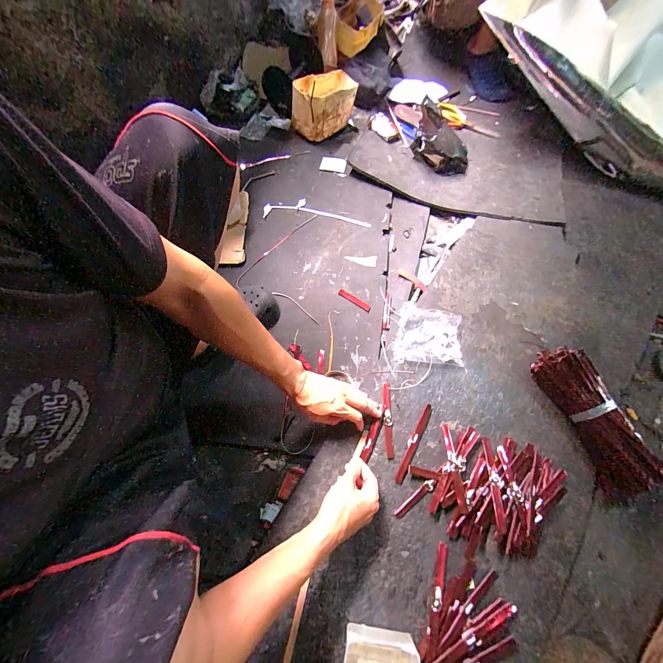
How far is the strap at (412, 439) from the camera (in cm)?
53.4
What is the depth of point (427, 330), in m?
0.59
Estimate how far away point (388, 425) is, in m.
0.54
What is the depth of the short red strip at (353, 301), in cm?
65.1
